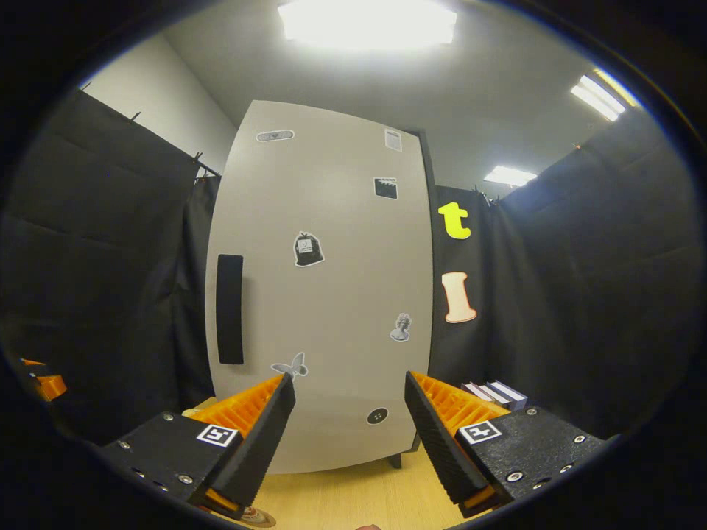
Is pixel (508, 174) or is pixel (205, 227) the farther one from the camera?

Pixel (508, 174)

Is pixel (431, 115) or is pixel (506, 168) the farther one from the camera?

Pixel (506, 168)

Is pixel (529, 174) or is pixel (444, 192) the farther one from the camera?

Pixel (529, 174)

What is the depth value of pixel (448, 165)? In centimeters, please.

282 centimetres

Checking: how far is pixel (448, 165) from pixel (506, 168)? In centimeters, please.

89 centimetres

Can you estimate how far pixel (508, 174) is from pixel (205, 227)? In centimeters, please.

371 centimetres

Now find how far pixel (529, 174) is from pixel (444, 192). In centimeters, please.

241 centimetres

